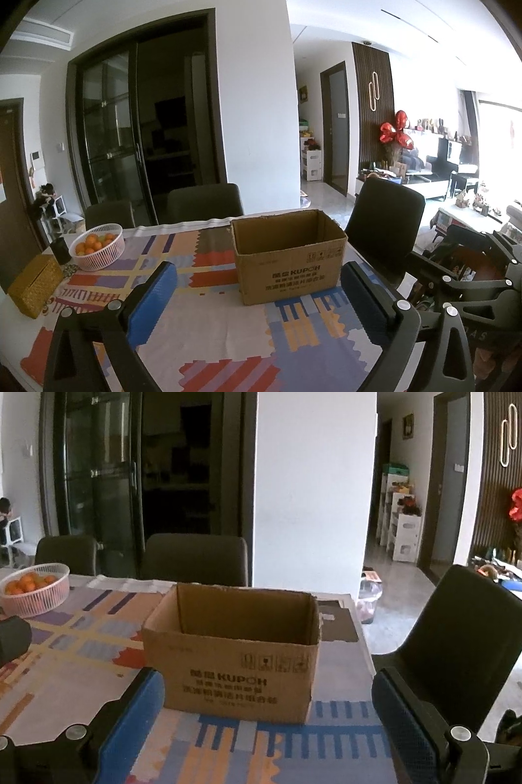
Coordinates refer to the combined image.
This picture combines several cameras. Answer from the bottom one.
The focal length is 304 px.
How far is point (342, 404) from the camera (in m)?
1.277
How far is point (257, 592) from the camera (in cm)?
48.8
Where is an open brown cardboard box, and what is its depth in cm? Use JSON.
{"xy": [233, 664], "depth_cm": 37.1}
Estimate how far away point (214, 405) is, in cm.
153.8
